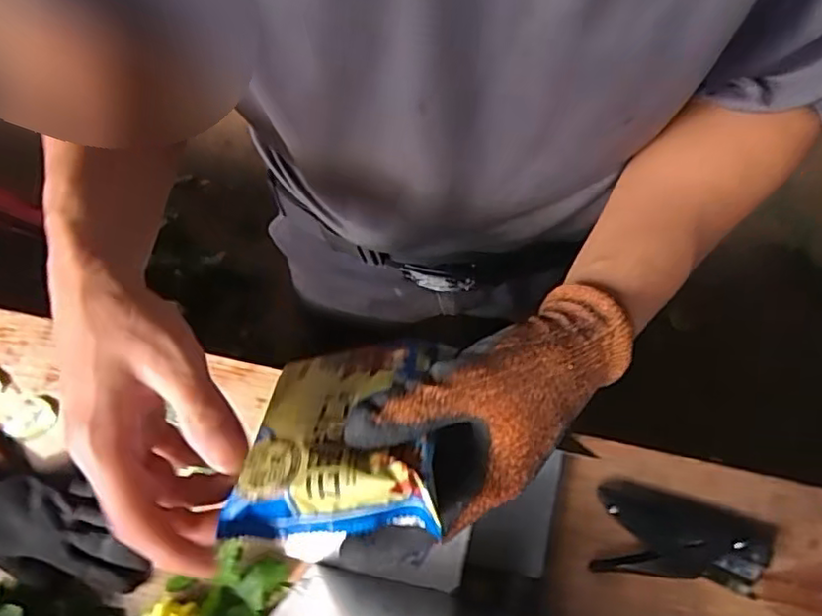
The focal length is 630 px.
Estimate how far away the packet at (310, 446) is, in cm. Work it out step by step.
Edges: (216, 527), (442, 527)
Actual size parallel to the image plane ≈ 11.1 cm
Apparent size = 442 − 216 = 226 px
Depth = focal length × actual size ÷ apparent size = 630 × 11.1 ÷ 226 = 30.9 cm
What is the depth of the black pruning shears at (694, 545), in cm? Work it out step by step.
Edges: (599, 500), (776, 528)
Actual size parallel to the image plane ≈ 15.9 cm
Apparent size = √((776 − 599)² + (528 − 500)²) = 179 px
Depth = focal length × actual size ÷ apparent size = 630 × 15.9 ÷ 179 = 56.0 cm
